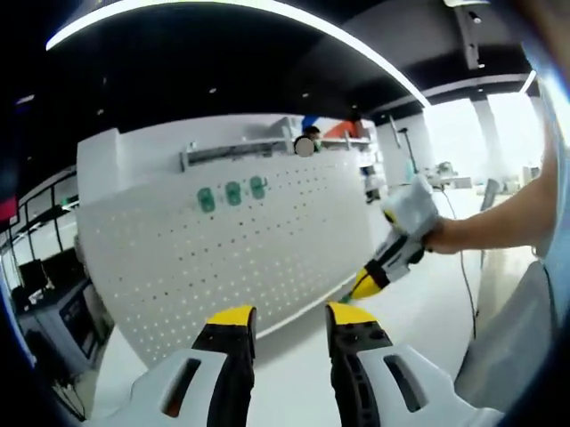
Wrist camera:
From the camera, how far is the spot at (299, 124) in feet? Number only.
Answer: 9.8
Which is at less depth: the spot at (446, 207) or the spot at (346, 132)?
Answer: spot at (446, 207)
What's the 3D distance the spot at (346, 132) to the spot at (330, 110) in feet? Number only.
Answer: 2.2
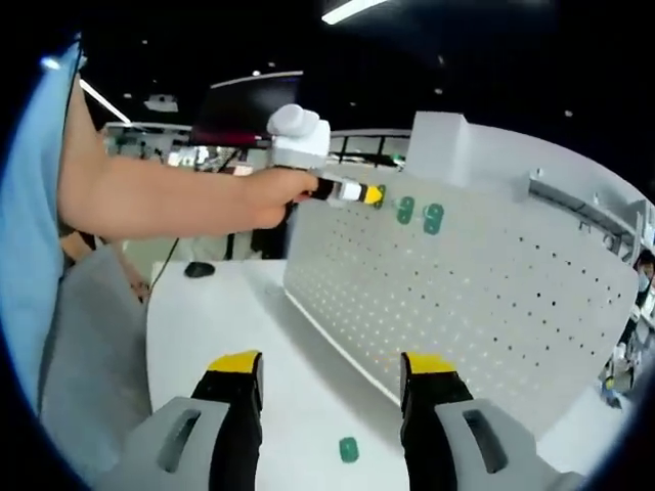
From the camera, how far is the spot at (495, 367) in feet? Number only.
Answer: 0.6
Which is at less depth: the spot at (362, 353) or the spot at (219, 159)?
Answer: spot at (362, 353)
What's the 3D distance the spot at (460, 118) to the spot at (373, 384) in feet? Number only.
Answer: 9.8
